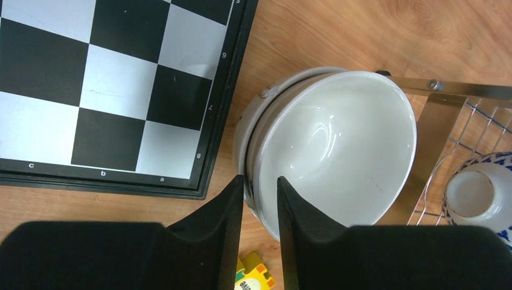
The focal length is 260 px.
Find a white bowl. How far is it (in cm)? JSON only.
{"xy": [338, 139], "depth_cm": 19.4}
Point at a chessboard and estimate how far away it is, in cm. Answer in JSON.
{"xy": [91, 90], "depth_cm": 14.6}
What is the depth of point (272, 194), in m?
0.161
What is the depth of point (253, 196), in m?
0.139
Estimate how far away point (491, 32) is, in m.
0.311
